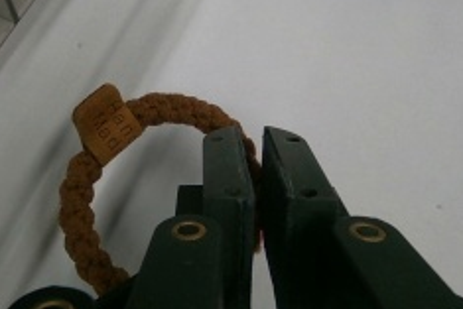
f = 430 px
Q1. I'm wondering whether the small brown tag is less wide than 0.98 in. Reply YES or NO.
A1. YES.

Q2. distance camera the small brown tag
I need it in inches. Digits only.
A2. 3.6

